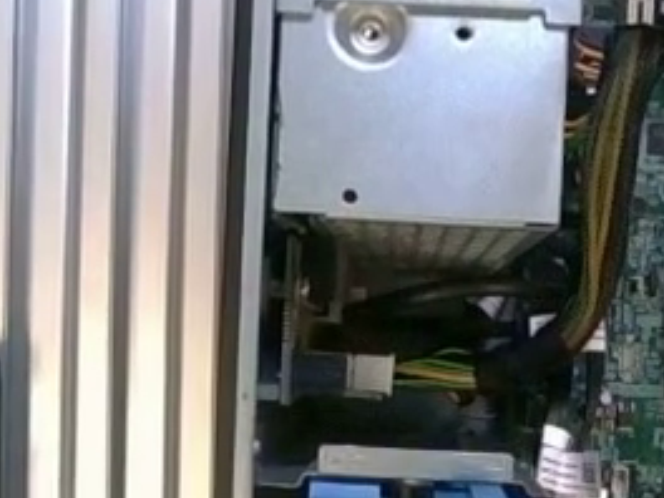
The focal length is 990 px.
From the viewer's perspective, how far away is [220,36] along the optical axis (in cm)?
40.1

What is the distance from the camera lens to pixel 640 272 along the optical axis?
0.36 metres

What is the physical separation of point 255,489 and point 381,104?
0.291 feet

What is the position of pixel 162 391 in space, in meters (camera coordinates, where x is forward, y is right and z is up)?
(0.389, -0.066, -0.056)

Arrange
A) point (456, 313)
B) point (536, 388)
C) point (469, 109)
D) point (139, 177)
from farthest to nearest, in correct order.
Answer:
point (139, 177), point (456, 313), point (536, 388), point (469, 109)

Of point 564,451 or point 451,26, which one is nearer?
point 451,26

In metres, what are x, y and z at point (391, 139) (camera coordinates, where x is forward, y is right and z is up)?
(0.219, 0.013, 0.023)

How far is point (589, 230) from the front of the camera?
284 millimetres

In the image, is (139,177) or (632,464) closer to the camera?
(632,464)

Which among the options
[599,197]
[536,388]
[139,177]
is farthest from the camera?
[139,177]

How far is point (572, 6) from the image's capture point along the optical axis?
0.22 metres

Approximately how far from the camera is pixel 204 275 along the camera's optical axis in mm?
393

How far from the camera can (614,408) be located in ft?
1.16

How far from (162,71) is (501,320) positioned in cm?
16.6

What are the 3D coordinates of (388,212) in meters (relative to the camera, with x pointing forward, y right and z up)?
(0.218, 0.013, 0.008)

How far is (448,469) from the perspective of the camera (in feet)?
0.72

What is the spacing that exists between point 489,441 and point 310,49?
137 mm

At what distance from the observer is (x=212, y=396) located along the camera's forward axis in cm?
38.8

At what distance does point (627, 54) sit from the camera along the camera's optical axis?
28.6cm

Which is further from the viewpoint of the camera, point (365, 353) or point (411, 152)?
point (365, 353)

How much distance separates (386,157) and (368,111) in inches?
0.41

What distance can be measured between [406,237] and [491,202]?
0.103ft
